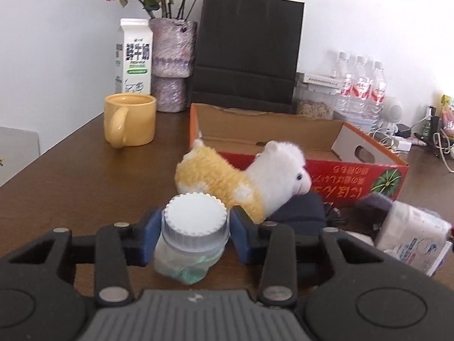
(1) Suppose one were moved onto the camera's line of sight to the other, both keeping their distances. Which of the tissue pack or the yellow mug would be blocked?
Solution: the yellow mug
(2) If the tissue pack and the yellow mug swapped places, which way would the yellow mug have to move across the image, left or right?
Solution: right
(3) Does reaching the tissue pack with the camera take a longer move than reaching the yellow mug?
Solution: no
(4) Which way, right or left in the camera's view, would the tissue pack move if kicked on the side turned away from the yellow mug?
Solution: left
